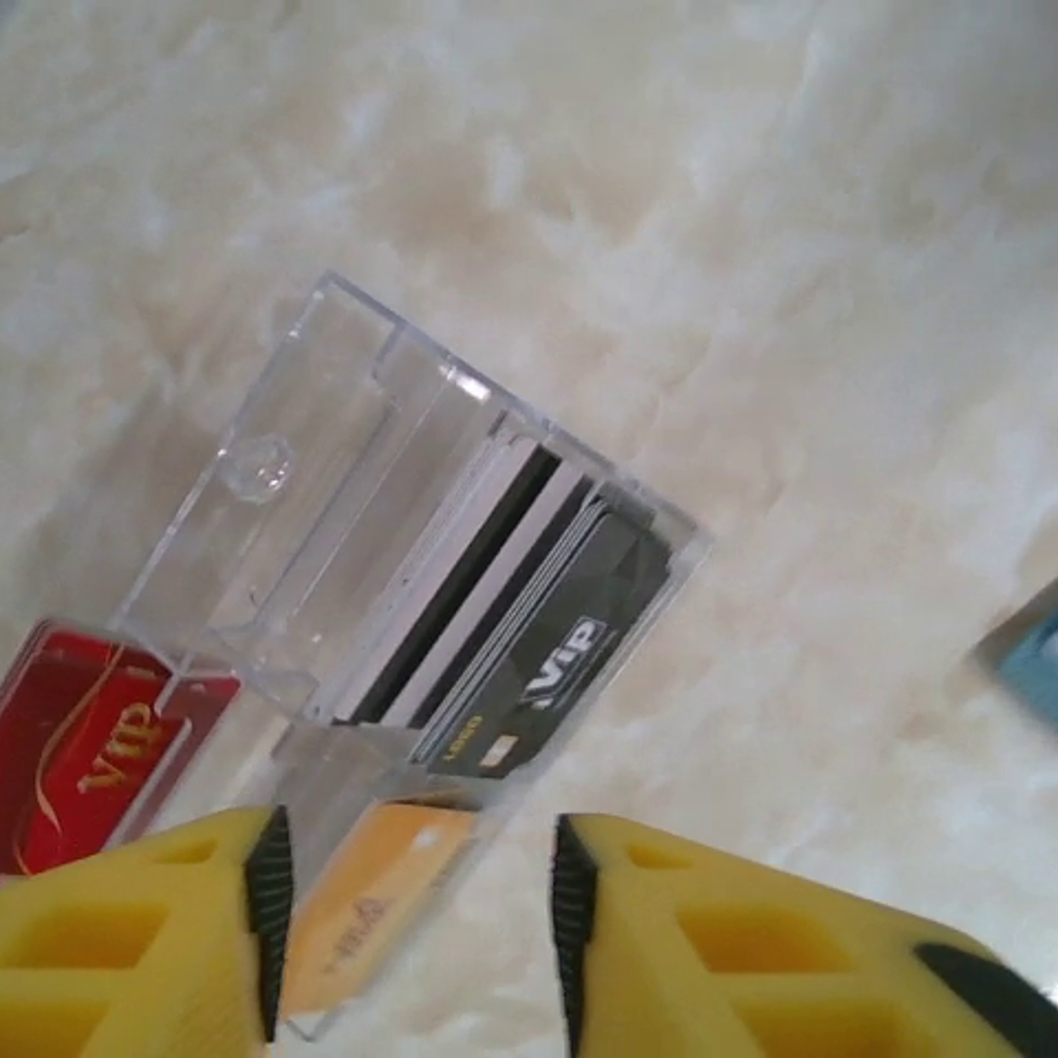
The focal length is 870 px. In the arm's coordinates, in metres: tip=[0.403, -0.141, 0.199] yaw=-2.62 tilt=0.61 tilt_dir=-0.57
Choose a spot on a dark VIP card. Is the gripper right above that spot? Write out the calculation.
Dark VIP card: pixel (549, 660)
Where the gripper would land: (607, 693)
Gap right in the image ~ -0.011 m
Gap up in the image ~ 0.012 m
Image right, in the arm's axes = (cos(yaw), sin(yaw)) = (cos(-2.62), sin(-2.62)) = (-0.867, -0.498)
Image up, in the arm's axes = (-sin(yaw), cos(yaw)) = (0.498, -0.867)
Move = gap right * image right + gap up * image up = -0.011 * (-0.867, -0.498) + 0.012 * (0.498, -0.867) = (0.016, -0.005) m
Target = tip + move = (0.403, -0.141) + (0.016, -0.005) = (0.419, -0.146) m
Length of the move = sqrt(0.016**2 + (-0.005)**2) = 0.017 m
Lined up (within 0.02 m)? 0.017 < 0.02, so yes
